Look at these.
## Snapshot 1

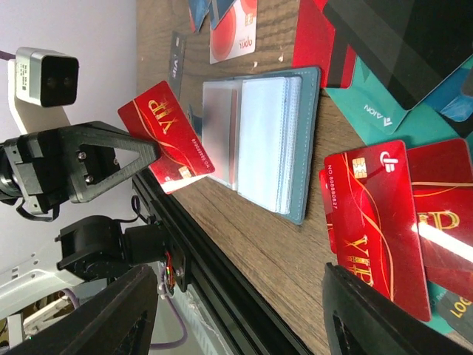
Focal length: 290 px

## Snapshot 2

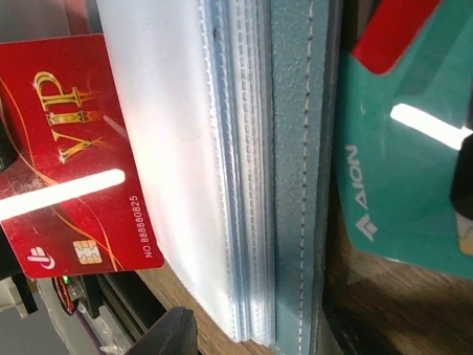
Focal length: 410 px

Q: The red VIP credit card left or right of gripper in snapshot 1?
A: right
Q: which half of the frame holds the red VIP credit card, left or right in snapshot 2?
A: left
